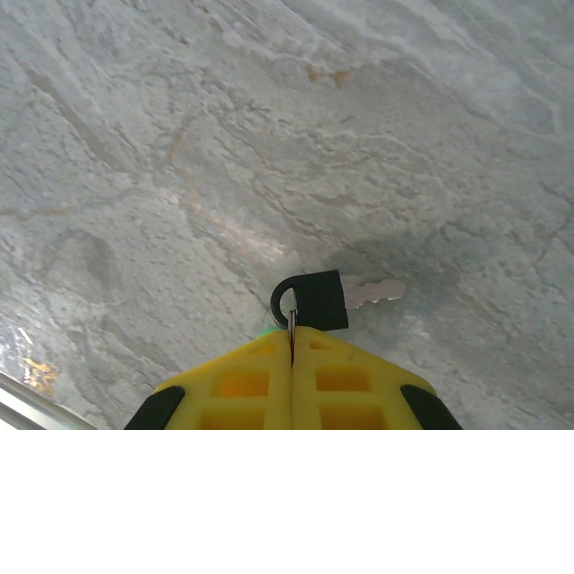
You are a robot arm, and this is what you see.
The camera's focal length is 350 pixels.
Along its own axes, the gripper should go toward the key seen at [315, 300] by 0.7 centimetres to the right and 0.2 centimetres up.
